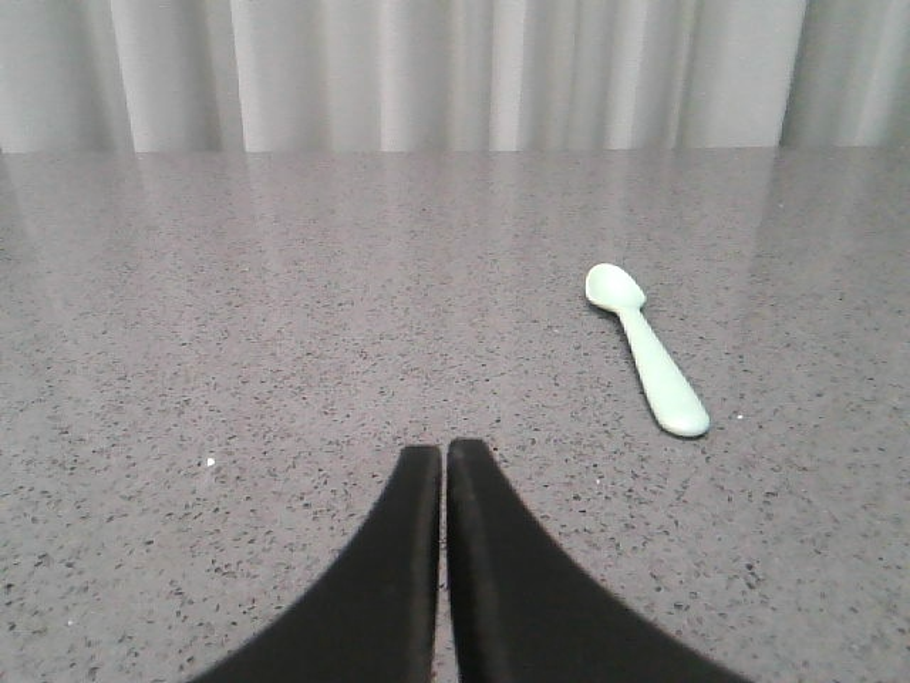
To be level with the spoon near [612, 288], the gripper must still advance 11.1 inches.
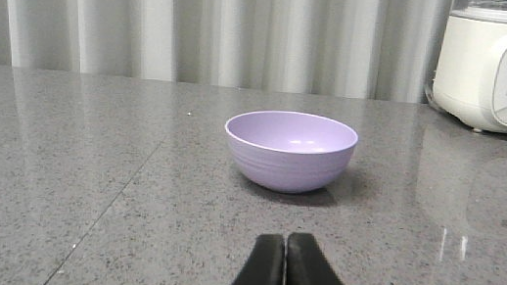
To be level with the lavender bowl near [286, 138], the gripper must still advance 16.3 inches.
